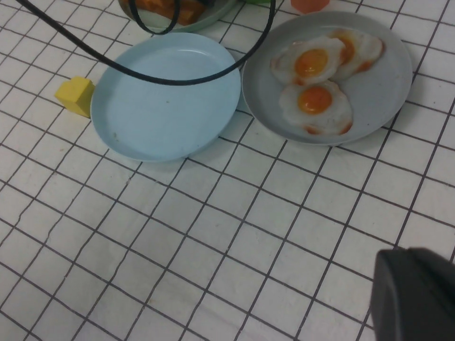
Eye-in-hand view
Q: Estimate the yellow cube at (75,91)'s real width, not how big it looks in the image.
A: roughly 4.0 centimetres
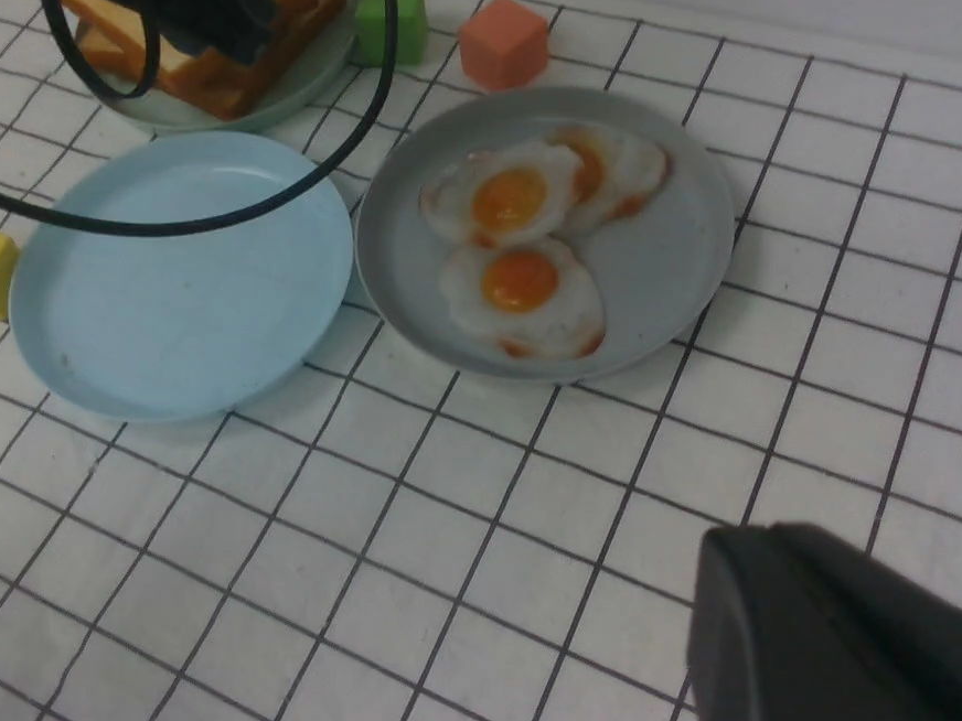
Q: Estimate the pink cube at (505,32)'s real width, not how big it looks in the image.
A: roughly 4.9 centimetres
